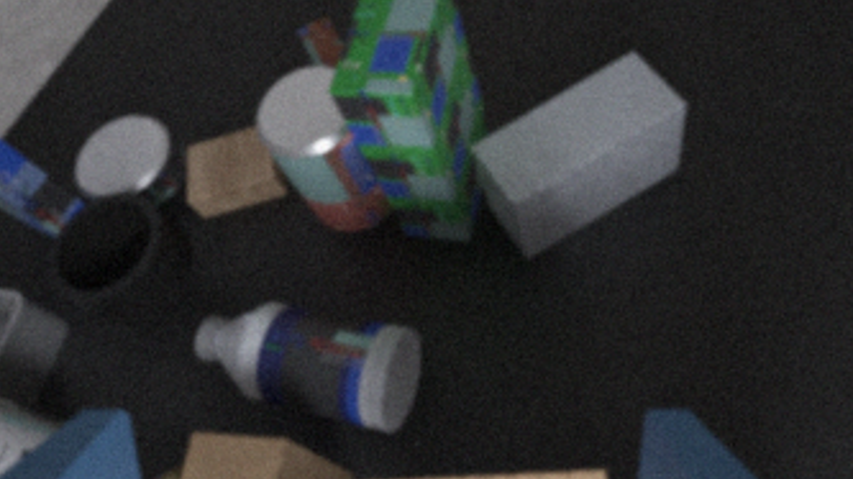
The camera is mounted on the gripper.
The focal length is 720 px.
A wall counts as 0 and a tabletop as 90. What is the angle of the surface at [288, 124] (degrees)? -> 90
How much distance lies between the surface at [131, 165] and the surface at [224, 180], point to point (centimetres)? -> 8.4
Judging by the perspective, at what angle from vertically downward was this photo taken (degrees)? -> 30
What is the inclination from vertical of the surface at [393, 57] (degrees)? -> 90
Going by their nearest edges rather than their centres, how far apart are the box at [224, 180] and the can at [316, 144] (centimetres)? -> 2.3
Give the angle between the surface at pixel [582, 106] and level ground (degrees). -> 0
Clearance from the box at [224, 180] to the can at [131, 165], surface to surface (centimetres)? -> 1.5
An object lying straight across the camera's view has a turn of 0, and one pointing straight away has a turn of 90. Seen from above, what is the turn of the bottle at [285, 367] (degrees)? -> 16
